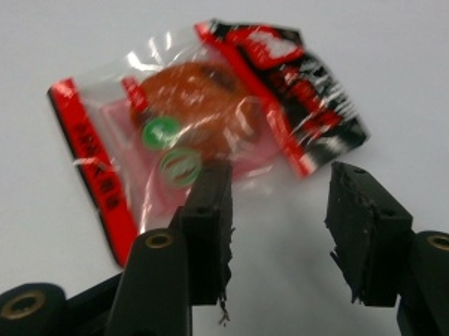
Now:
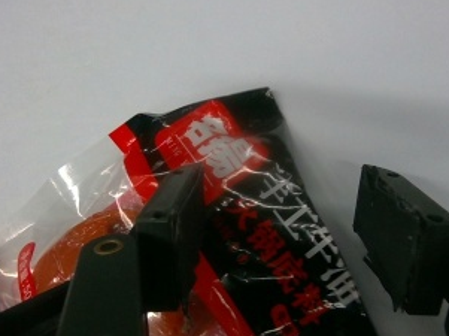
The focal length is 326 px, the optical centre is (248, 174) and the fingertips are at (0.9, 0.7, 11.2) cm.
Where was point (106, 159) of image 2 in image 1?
[187, 39]
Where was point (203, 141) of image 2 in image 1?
[259, 41]
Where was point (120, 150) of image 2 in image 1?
[198, 36]
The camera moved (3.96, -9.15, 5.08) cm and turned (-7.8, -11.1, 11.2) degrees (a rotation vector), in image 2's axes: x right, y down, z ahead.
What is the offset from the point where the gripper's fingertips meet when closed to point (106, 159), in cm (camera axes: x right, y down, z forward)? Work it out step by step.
Same point in image 1: (187, 39)
Lens distortion: small
Without the rotation = (187, 39) rotated by (7.8, 11.1, -11.2) degrees = (218, -3)
Shift in y = -3 - 159 = -162 px
Pixels from centre = -3 - 174 = -177 px
Depth = (focal length × move down - pixels from centre × move ahead) / shift = (326 × (-9.15) - (-177) × 5.08) / (-162) = (-2982.9 - (-899.16)) / (-162) = -2083.74 / (-162) = 12.9 cm
Right of the camera = (x - centre x) × depth / focal length = (106 - 248) × 12.9 / 326 = -5.6 cm
Down from the camera = (y - centre y) × depth / focal length = (159 - 174) × 12.9 / 326 = -0.6 cm
Offset = (right, down, depth) - fingertips = (-5.6, -0.6, 12.9) - (0.9, 0.7, 11.2) = (-6.5, -1.3, 1.7) cm
Between the fingers? no
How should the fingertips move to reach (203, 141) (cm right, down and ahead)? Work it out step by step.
Same point in image 1: (259, 41)
Lens distortion: small
Without the rotation = (259, 41) rotated by (7.8, 11.1, -11.2) degrees = (293, -23)
Shift in y = -23 - 141 = -164 px
Pixels from centre = -23 - 174 = -197 px
Depth = (focal length × move down - pixels from centre × move ahead) / shift = (326 × (-9.15) - (-197) × 5.08) / (-164) = (-2982.9 - (-1000.76)) / (-164) = -1982.14 / (-164) = 12.1 cm
Right of the camera = (x - centre x) × depth / focal length = (203 - 248) × 12.1 / 326 = -1.7 cm
Down from the camera = (y - centre y) × depth / focal length = (141 - 174) × 12.1 / 326 = -1.2 cm
Offset = (right, down, depth) - fingertips = (-1.7, -1.2, 12.1) - (0.9, 0.7, 11.2) = (-2.6, -1.9, 0.9) cm
Between the fingers? maybe
